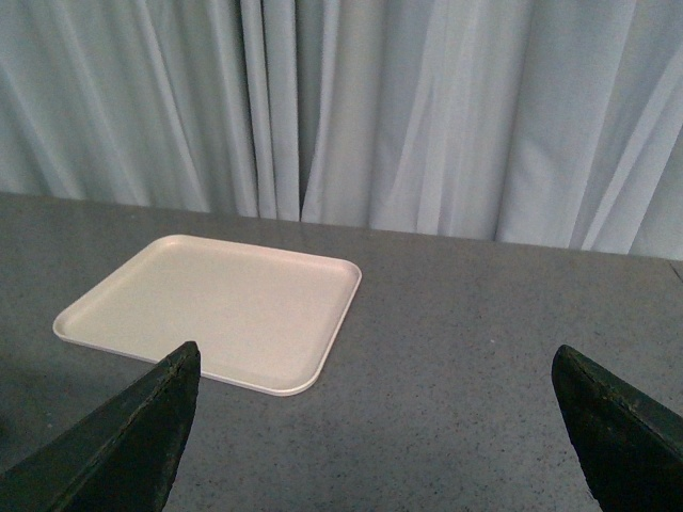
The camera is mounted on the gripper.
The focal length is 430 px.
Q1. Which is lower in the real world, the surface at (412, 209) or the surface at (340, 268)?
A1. The surface at (340, 268)

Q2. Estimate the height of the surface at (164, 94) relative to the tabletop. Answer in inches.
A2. 7.6in

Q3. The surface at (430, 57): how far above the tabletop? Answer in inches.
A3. 9.7in

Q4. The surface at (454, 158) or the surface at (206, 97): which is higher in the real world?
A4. The surface at (206, 97)

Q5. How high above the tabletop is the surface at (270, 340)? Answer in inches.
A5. 0.0in

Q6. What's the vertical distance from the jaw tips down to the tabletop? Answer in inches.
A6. 9.4in

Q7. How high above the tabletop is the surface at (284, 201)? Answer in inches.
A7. 1.4in

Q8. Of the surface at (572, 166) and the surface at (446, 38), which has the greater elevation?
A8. The surface at (446, 38)

